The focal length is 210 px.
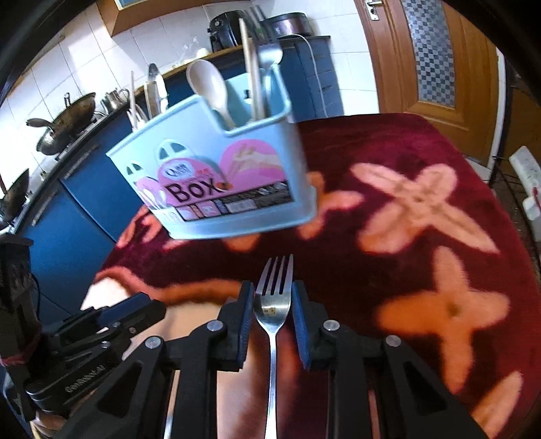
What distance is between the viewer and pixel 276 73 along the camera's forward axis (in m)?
0.13

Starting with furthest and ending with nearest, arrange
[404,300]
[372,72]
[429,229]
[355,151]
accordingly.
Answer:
[372,72] → [355,151] → [429,229] → [404,300]

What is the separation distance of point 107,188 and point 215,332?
687 mm

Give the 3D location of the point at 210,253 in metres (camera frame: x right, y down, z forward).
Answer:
(-0.062, 0.020, 0.204)

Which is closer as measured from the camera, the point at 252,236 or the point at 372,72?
the point at 252,236

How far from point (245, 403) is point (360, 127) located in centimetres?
38.7

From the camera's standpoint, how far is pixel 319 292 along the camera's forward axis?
14.1cm

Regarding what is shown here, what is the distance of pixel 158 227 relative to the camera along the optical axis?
0.936ft

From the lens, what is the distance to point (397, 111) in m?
1.00

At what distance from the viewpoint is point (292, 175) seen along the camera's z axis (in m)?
0.16

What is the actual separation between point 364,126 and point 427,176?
162mm

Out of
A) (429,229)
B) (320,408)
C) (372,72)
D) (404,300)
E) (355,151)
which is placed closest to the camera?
(320,408)

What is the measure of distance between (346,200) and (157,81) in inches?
9.47

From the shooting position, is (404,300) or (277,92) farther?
(277,92)

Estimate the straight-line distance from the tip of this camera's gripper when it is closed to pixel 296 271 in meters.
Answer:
0.04

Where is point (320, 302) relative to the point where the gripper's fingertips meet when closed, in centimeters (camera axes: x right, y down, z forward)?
(3.3, 1.1, 0.6)

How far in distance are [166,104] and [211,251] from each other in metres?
0.17

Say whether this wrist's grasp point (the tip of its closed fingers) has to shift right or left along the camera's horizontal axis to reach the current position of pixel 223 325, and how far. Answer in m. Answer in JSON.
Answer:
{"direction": "left", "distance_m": 0.021}

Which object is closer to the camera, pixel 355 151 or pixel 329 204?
pixel 329 204

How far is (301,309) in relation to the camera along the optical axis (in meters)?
0.09

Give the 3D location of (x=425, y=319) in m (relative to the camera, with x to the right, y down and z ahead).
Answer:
(0.099, 0.055, 0.097)

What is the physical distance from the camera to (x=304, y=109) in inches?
40.46

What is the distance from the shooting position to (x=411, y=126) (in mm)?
258

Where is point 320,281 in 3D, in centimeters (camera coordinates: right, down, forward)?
(3.6, 3.4, 14.7)

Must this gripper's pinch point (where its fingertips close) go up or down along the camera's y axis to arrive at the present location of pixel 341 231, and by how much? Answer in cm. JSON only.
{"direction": "up", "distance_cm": 3.9}

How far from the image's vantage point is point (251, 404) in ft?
0.33

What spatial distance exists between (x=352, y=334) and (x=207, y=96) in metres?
0.20
